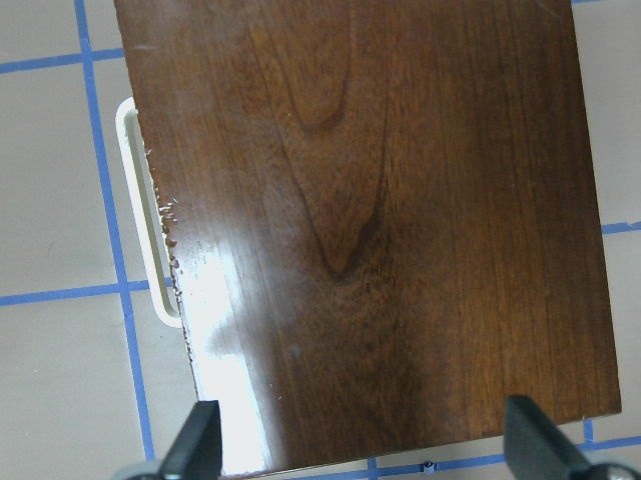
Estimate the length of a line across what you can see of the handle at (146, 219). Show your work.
Real span ≈ 16.3 cm
Edges: (122, 102), (169, 325)
Apparent span = √((169 - 122)² + (325 - 102)²) = 228 px
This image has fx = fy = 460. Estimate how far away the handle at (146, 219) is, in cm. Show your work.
Distance = focal length × real span / apparent span = 460 × 16.3 / 228 = 32.9 cm
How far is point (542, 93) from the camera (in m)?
0.272
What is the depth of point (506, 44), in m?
0.270
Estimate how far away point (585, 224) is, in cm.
27.9
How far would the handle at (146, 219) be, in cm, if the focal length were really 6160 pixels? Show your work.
Distance = focal length × real span / apparent span = 6160 × 16.3 / 228 = 440.4 cm
